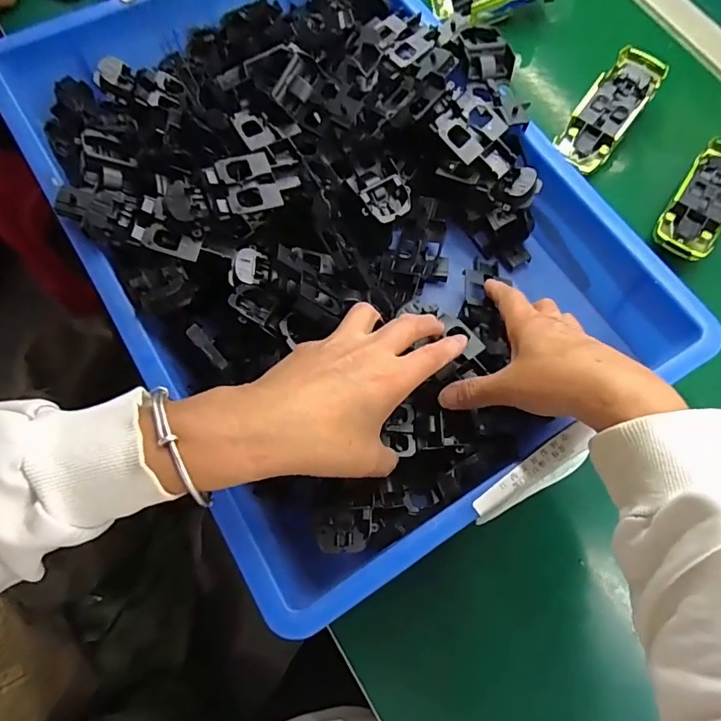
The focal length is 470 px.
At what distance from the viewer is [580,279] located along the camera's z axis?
41.6 centimetres

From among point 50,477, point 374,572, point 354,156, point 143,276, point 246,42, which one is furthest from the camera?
point 246,42

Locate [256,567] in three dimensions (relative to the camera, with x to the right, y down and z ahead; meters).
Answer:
(-0.060, 0.127, 0.283)

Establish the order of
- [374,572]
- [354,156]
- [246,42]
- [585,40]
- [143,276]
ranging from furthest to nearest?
[585,40], [246,42], [354,156], [143,276], [374,572]

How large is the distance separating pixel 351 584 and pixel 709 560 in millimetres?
189

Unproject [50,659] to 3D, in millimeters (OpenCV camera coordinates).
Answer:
(-480, 477, 759)

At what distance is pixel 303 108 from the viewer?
1.344 feet

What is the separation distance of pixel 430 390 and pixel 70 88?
438 millimetres

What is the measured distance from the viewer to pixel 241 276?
0.387 meters

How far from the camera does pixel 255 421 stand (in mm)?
244

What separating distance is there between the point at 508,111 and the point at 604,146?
158mm

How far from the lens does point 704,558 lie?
7.06 inches

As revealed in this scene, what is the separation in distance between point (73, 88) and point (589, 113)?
0.492 meters

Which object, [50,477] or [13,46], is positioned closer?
[50,477]

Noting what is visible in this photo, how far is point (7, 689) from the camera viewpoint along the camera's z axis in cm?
68.4

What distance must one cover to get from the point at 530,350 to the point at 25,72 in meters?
0.503

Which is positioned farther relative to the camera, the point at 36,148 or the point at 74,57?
the point at 74,57

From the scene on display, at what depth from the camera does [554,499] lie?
1.129 ft

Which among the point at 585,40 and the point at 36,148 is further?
the point at 585,40

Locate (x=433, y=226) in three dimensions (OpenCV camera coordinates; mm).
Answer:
(69, -116, 431)

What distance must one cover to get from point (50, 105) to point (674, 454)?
0.583 meters

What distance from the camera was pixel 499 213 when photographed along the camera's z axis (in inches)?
15.50

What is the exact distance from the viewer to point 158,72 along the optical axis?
0.499m
